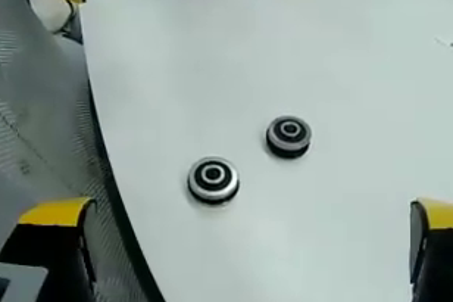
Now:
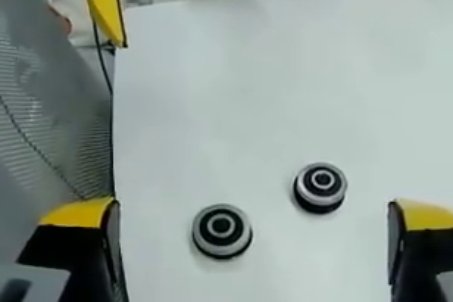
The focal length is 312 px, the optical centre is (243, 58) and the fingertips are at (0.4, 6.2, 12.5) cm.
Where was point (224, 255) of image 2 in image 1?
[218, 199]
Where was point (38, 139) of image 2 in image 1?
[27, 130]
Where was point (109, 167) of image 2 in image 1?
[96, 141]
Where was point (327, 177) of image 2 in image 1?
[293, 127]
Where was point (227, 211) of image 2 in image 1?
[216, 162]
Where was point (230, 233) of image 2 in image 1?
[221, 180]
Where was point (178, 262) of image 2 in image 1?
[180, 209]
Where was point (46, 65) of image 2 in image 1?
[30, 56]
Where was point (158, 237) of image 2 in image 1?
[158, 189]
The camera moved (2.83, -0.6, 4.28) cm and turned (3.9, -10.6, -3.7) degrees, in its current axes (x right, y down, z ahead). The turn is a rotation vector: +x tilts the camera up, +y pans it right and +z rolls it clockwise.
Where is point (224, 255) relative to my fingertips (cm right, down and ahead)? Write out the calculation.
Same point in image 1: (218, 199)
Lens distortion: large, but it has little effect on this depth
Corrected for the turn = (218, 199) rotated by (-3.9, 10.6, 3.7) degrees = (266, 225)
Parallax in x = 266 - 224 = 42 px
Pixels from centre = 266 - 243 = 23 px
Depth = (focal length * move right - pixels from centre * move ahead) / parallax = (312 * 2.83 - 23 * 4.28) / 42 = (882.96 - 98.44) / 42 = 784.52 / 42 = 18.7 cm
Right of the camera ≈ -1.4 cm
Down from the camera ≈ 13.8 cm
From the fingertips = (right, down, depth) - fingertips = (-1.4, 13.8, 18.7) - (0.4, 6.2, 12.5) = (-1.8, 7.6, 6.2) cm
Would closing now pinch that exact spot? no
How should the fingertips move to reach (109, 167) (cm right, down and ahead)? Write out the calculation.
Same point in image 1: (96, 141)
Lens distortion: large, but it has little effect on this depth
Corrected for the turn = (96, 141) rotated by (-3.9, 10.6, 3.7) degrees = (154, 150)
Parallax in x = 154 - 109 = 45 px
Pixels from centre = 154 - 243 = -89 px
Depth = (focal length * move right - pixels from centre * move ahead) / parallax = (312 * 2.83 - (-89) * 4.28) / 45 = (882.96 - (-380.92)) / 45 = 1263.88 / 45 = 28.1 cm
Right of the camera ≈ -13.5 cm
Down from the camera ≈ 10.9 cm
From the fingertips = (right, down, depth) - fingertips = (-13.5, 10.9, 28.1) - (0.4, 6.2, 12.5) = (-13.9, 4.7, 15.6) cm
Would closing now pinch that exact spot? no
